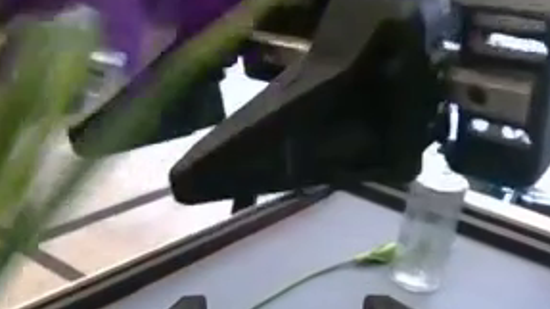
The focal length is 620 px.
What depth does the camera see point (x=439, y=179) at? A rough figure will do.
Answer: 61 cm, roughly.
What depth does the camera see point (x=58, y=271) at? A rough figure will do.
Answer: 206 cm, roughly.
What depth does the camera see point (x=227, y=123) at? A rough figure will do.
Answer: 18 cm, roughly.
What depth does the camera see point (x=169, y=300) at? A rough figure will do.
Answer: 53 cm, roughly.
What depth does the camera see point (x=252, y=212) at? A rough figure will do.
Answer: 71 cm, roughly.
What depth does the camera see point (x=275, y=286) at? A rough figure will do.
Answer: 58 cm, roughly.
